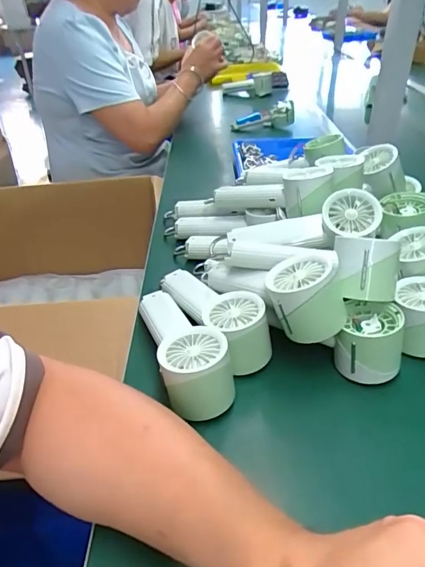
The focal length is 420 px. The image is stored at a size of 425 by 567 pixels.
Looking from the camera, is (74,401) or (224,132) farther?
(224,132)

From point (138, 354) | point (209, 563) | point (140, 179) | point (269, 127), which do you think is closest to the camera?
point (209, 563)

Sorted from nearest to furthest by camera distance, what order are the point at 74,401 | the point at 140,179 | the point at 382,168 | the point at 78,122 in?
the point at 74,401
the point at 382,168
the point at 140,179
the point at 78,122

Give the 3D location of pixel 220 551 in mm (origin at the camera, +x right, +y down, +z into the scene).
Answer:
(5, 145, 229)

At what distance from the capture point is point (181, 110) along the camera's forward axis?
1.163 m

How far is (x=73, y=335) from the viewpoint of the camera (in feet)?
1.985

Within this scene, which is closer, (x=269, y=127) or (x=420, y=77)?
(x=269, y=127)

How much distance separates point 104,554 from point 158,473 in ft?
0.291

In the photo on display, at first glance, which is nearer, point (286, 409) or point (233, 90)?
point (286, 409)

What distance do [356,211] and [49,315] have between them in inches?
16.75

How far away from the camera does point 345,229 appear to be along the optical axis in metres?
0.470

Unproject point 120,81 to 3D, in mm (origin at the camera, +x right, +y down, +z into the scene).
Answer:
(-214, -470, 981)

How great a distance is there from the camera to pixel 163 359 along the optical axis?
37.5 cm

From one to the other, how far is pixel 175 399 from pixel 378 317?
21.4 cm

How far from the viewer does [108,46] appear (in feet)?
3.125

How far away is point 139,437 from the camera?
0.290 m

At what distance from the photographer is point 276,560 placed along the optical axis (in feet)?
0.696

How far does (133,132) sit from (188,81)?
209 millimetres

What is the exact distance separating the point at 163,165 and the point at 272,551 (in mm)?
1150

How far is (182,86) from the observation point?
1113mm

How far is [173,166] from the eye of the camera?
4.111 ft

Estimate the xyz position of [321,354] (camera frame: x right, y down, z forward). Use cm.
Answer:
(11.3, 7.3, 43.6)

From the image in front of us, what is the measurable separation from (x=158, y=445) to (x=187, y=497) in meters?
0.045
